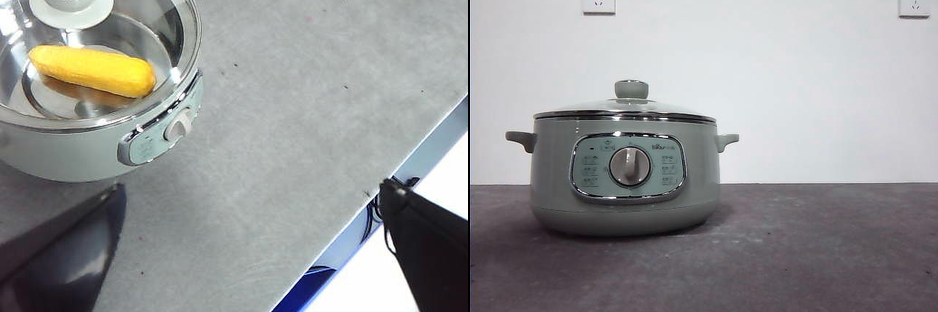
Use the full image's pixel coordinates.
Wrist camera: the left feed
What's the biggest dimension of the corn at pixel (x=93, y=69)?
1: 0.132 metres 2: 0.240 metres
1
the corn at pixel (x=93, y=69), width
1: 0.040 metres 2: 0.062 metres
1
